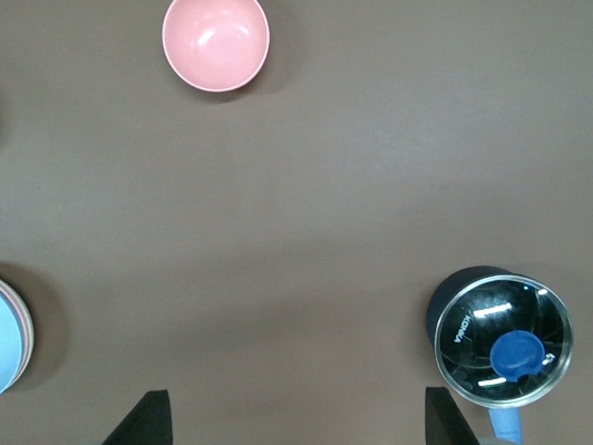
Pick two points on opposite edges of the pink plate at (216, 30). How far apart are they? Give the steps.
Actual span ~ 13.4 cm
Edges: (163, 35), (269, 35)
Span in the image = 269 - 163 = 106 px
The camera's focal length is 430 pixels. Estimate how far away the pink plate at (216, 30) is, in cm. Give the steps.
Depth = focal length * actual span / span in the image = 430 * 13.4 / 106 = 54.4 cm
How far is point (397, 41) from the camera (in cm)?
57.6
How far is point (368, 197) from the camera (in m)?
0.602
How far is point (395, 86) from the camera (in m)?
0.584
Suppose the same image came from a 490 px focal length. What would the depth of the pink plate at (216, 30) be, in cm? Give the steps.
Depth = focal length * actual span / span in the image = 490 * 13.4 / 106 = 61.9 cm
